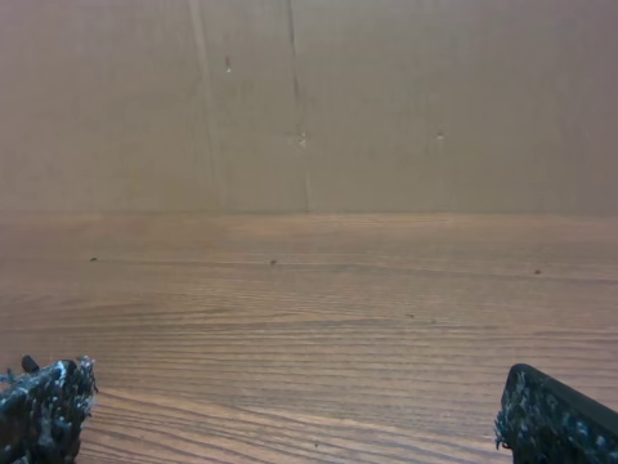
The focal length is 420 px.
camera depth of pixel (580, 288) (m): 0.418
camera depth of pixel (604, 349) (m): 0.343
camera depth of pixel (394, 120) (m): 0.572
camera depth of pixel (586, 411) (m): 0.071
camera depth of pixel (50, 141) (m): 0.713
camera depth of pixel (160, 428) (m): 0.312
